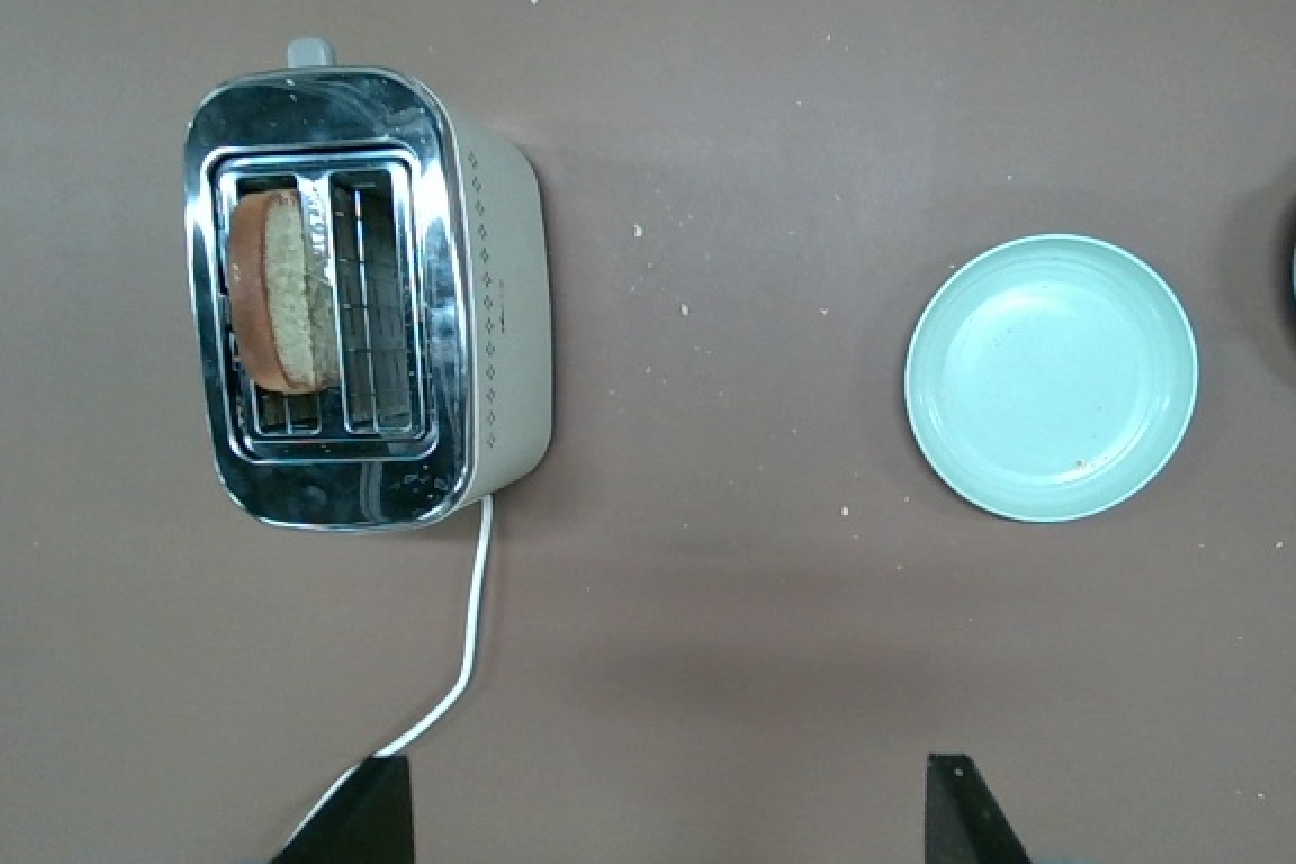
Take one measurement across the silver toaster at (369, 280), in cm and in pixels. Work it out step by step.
Real size ≈ 24.1 cm
Opposite edges: (353, 68), (388, 526)
Size in pixels = √((388 − 353)² + (526 − 68)²) = 459 px
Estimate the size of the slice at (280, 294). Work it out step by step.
Real size ≈ 9.9 cm
Opposite edges: (269, 193), (291, 392)
Size in pixels = √((291 − 269)² + (392 − 193)²) = 200 px
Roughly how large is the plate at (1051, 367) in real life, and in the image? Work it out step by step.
Real size ≈ 19.6 cm
Opposite edges: (948, 482), (1155, 275)
Size in pixels = √((1155 − 948)² + (482 − 275)²) = 293 px
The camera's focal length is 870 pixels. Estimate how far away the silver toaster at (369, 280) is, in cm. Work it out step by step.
Depth = focal length × real size ÷ size in pixels = 870 × 24.1 ÷ 459 = 45.7 cm
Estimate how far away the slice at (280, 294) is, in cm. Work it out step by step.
Depth = focal length × real size ÷ size in pixels = 870 × 9.9 ÷ 200 = 43.1 cm
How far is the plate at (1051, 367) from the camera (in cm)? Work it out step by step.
Depth = focal length × real size ÷ size in pixels = 870 × 19.6 ÷ 293 = 58.2 cm
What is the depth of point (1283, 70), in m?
0.58
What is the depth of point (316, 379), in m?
0.46
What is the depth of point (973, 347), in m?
0.61
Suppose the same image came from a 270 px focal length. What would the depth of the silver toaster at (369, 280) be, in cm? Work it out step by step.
Depth = focal length × real size ÷ size in pixels = 270 × 24.1 ÷ 459 = 14.2 cm
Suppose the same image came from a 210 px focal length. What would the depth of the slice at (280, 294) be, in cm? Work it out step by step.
Depth = focal length × real size ÷ size in pixels = 210 × 9.9 ÷ 200 = 10.4 cm
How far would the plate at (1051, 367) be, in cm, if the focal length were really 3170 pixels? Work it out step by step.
Depth = focal length × real size ÷ size in pixels = 3170 × 19.6 ÷ 293 = 212.1 cm
